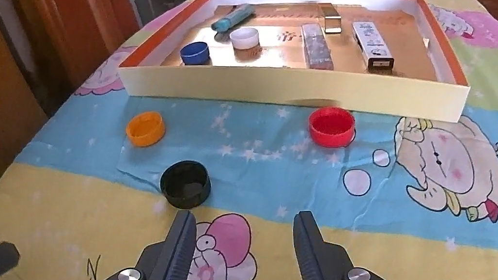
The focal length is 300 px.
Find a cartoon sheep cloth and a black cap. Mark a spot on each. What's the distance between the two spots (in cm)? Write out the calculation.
Cartoon sheep cloth: pixel (458, 171), depth ~ 15.7 cm
Black cap: pixel (186, 186), depth ~ 18.2 cm
Offset across the image ~ 17.4 cm
Depth offset = 18.2 - 15.7 = 2.5 cm
Straight-line distance = sqrt(offset across the image**2 + depth offset**2) = sqrt(17.4**2 + 2.5**2) = 17.6 cm
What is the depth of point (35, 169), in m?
0.221
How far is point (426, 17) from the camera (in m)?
0.273
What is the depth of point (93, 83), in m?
0.311
